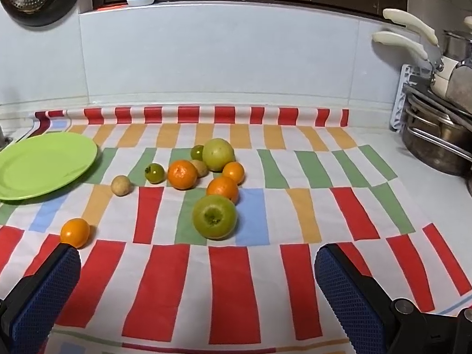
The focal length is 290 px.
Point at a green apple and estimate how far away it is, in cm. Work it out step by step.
Pixel: (212, 214)
Edges: (192, 217), (237, 217)
Size in pixels = 237 - 192 = 45 px
True size ≈ 4.8 cm
Distance from the camera = focal length × true size / size in pixels = 290 × 4.8 / 45 = 30.9 cm
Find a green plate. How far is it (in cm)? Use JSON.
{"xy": [41, 164], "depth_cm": 44.8}
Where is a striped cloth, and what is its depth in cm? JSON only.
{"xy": [179, 335], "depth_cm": 21.1}
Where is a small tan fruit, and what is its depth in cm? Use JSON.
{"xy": [120, 185], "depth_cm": 37.5}
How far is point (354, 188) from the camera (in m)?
0.386
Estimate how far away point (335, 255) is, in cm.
9.2
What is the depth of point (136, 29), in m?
0.520
